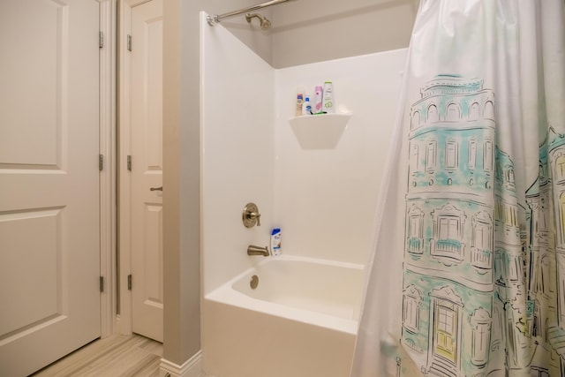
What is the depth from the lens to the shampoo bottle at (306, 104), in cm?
169.3
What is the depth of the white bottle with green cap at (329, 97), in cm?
162.6
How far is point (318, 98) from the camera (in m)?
1.642
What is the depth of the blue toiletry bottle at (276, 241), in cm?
180.2
